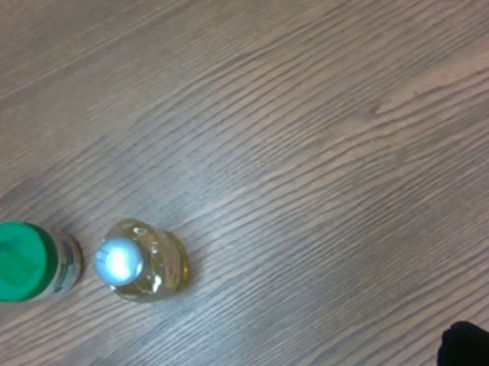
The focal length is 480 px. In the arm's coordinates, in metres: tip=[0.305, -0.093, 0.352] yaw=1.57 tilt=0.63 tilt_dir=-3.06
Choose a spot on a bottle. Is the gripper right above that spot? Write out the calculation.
Bottle: pixel (24, 261)
Going straight down, the gripper lands at: (239, 283)
Offset right in the image ≈ -0.174 m
Offset up in the image ≈ 0.019 m
Image right, in the arm's axes = (cos(yaw), sin(yaw)) = (cos(1.57), sin(1.57)) = (0.001, 1.000)
Image up, in the arm's axes = (-sin(yaw), cos(yaw)) = (-1.000, 0.001)
Move = offset right · image right + offset up · image up = -0.174 · (0.001, 1.000) + 0.019 · (-1.000, 0.001) = (-0.019, -0.174) m
Goal = tip + move = (0.305, -0.093) + (-0.019, -0.174) = (0.286, -0.267) m
Length of the move = √((-0.019)² + (-0.174)²) = 0.175 m
Lined up (within 0.02 m)? 0.175 ≥ 0.02, so no
